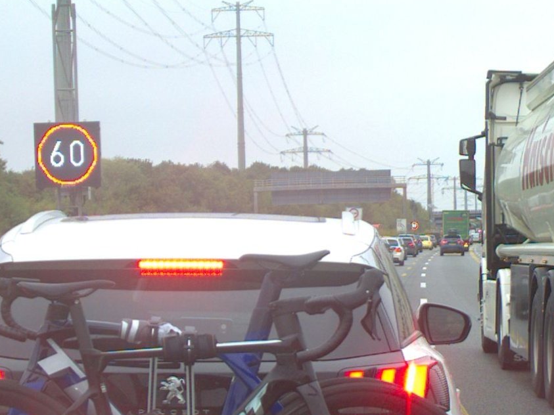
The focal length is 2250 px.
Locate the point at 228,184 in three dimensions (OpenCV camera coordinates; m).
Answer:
(-0.13, -0.06, 5.93)

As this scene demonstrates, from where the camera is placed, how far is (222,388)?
610 centimetres

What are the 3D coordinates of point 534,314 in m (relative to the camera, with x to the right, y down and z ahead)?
(2.77, 1.15, 24.17)

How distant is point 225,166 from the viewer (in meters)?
5.75

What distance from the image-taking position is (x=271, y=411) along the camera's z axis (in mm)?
5741

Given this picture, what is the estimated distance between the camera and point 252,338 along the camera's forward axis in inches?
238

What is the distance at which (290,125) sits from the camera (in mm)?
5750

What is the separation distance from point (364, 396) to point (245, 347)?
0.53 m

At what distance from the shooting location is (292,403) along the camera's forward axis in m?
5.79

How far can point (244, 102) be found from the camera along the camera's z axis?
19.1 ft

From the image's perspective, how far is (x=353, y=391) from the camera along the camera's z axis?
6286 mm

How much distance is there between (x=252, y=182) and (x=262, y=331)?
1.48ft

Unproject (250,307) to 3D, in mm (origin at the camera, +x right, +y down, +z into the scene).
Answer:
(-75, 278, 6295)

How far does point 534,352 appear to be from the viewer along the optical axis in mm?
24192
